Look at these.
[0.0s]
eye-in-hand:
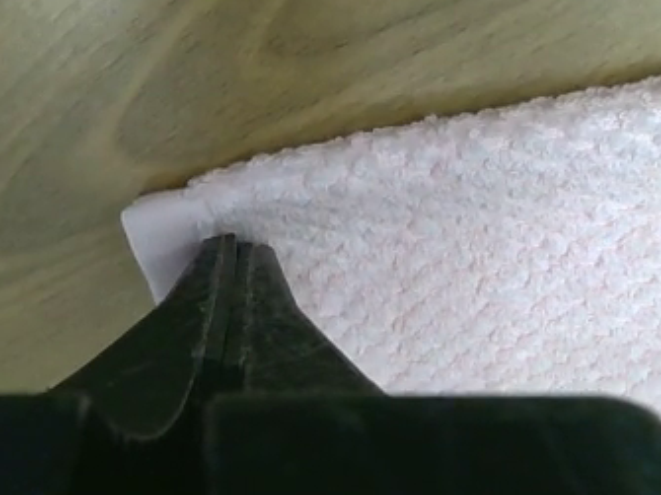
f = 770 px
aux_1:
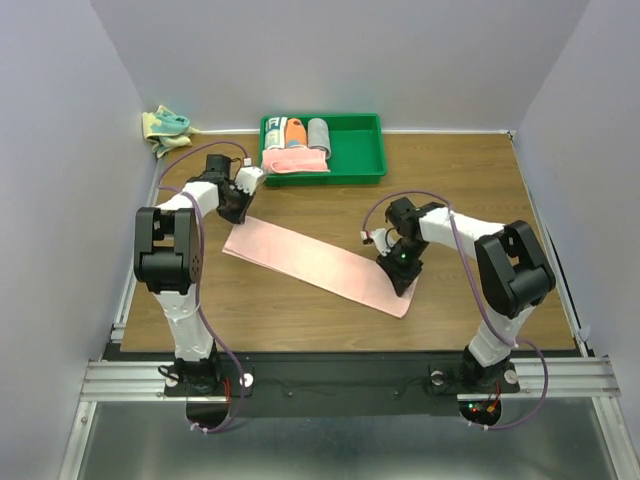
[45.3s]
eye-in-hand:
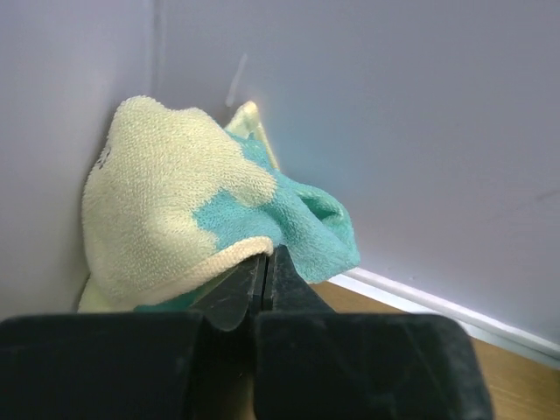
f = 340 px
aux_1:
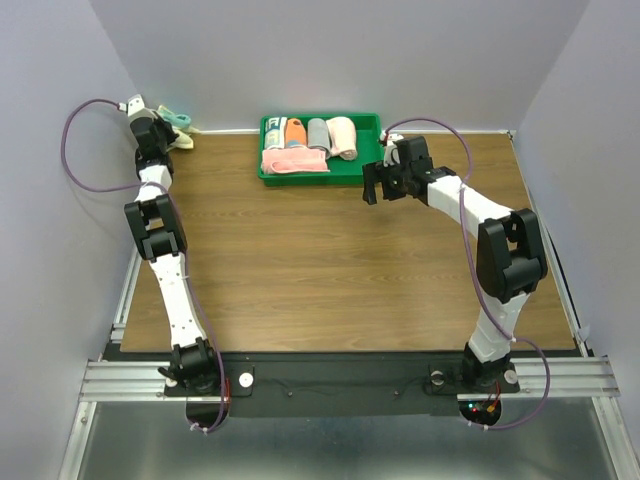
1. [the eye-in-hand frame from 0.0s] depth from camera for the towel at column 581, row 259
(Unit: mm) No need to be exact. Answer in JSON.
{"answer_mm": 154}
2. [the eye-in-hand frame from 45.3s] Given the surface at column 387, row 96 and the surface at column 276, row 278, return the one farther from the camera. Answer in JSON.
{"answer": "surface at column 387, row 96"}
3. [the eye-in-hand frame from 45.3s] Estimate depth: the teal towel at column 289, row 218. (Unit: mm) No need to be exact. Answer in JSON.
{"answer_mm": 144}
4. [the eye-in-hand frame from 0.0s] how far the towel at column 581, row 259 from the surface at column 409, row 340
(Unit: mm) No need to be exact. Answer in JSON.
{"answer_mm": 37}
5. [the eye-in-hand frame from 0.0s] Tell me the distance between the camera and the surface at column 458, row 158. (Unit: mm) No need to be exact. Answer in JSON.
{"answer_mm": 142}
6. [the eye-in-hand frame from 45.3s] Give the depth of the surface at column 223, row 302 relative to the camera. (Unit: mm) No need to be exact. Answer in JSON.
{"answer_mm": 86}
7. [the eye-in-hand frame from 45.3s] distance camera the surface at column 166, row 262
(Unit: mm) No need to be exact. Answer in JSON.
{"answer_mm": 125}
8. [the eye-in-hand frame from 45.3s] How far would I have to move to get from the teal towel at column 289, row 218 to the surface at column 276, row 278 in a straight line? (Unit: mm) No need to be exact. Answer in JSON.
{"answer_mm": 45}
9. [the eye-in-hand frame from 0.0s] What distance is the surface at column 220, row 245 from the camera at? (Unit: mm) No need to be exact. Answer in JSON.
{"answer_mm": 139}
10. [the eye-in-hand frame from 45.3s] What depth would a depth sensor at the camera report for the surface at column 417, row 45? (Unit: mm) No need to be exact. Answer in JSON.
{"answer_mm": 124}
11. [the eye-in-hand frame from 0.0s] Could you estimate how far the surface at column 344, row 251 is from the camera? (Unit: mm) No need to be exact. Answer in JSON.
{"answer_mm": 151}
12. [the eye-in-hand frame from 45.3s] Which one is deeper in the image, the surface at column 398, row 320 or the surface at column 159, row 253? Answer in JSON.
{"answer": "surface at column 159, row 253"}
